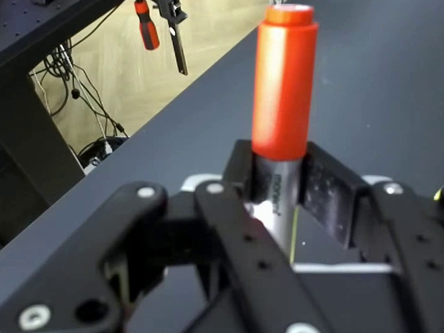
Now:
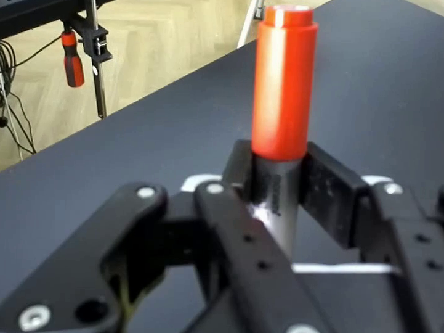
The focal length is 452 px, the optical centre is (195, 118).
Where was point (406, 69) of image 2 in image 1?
out of view
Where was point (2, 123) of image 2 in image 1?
[76, 95]
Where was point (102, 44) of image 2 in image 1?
[177, 6]
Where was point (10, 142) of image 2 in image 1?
[83, 110]
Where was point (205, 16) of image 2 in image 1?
out of view
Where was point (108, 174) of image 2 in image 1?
[223, 118]
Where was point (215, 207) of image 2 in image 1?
on the gripper
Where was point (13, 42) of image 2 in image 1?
hidden
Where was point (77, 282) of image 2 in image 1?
on the gripper
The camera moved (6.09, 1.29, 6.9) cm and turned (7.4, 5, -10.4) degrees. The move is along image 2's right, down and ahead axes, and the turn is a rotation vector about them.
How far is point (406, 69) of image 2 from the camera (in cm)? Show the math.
Same point in image 1: out of view, so can't triangulate
Depth by eye: about 55.8 cm
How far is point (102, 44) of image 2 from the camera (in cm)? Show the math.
Same point in image 1: (177, 6)
Lens distortion: small
Without the rotation = (177, 6) rotated by (-7.4, -5, 10.4) degrees = (153, 61)
Disparity in x = 153 - 102 = 51 px
Pixels from centre = 153 - 195 = -42 px
Depth = (focal length * move right - pixels from centre * move ahead) / disparity = (452 * 6.09 - (-42) * 6.9) / 51 = (2752.68 - (-289.8)) / 51 = 3042.48 / 51 = 59.7 cm
